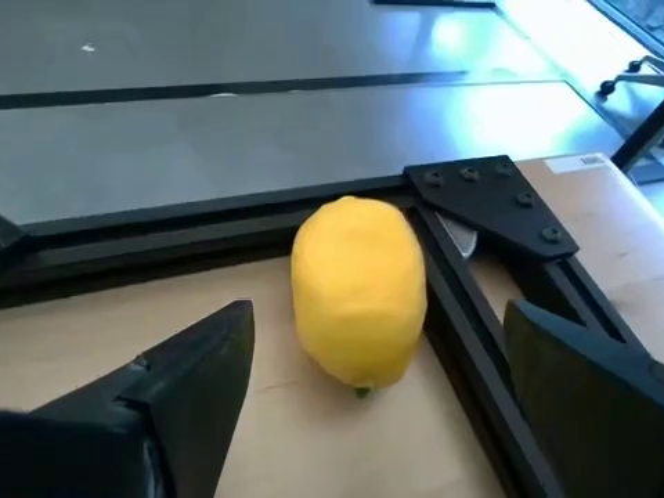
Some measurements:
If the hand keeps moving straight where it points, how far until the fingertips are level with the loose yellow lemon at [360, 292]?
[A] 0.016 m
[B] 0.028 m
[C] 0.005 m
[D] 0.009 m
B
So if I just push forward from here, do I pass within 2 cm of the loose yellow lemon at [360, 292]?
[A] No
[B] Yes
B
